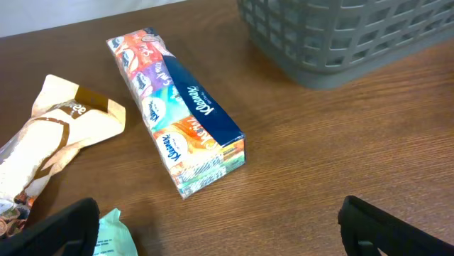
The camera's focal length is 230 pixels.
- Reading this photo right to left, which comes first, the teal packet @ 115,244 or the colourful tissue pack @ 197,136?
= the colourful tissue pack
- Would a stick that only spans the distance from the camera to the beige snack packet @ 78,118 be long enough to touch the teal packet @ 115,244 from the camera?
= yes
- Suppose the colourful tissue pack @ 197,136 was accidentally set down in the beige snack packet @ 78,118's spot. To return it, should it go left or right in this view?
= right
- Suppose a sound pulse were emitted from the camera. Which would it hit sooner, the beige snack packet @ 78,118 or the teal packet @ 115,244?
= the teal packet
